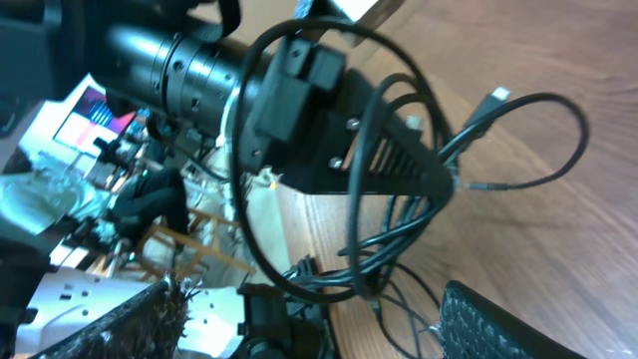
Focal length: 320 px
Input: The point at (482,272): less than 600 mm from camera? True or false?
Output: True.
Input: depth from camera for the point at (589,336)
Output: About 292 mm.
Input: which is deeper the point at (616,112) or the point at (36,286)
Output: The point at (616,112).
